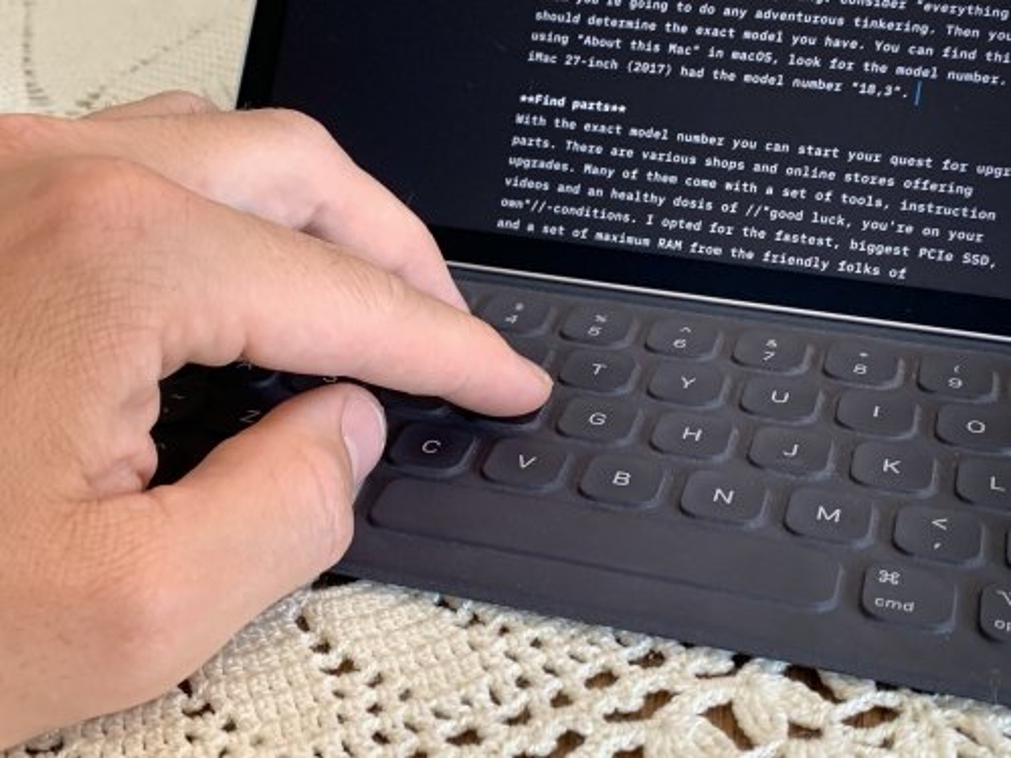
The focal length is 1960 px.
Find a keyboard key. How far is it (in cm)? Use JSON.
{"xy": [611, 542], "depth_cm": 36.0}
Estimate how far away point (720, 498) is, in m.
0.366
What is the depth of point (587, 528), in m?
0.363
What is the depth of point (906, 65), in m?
0.412
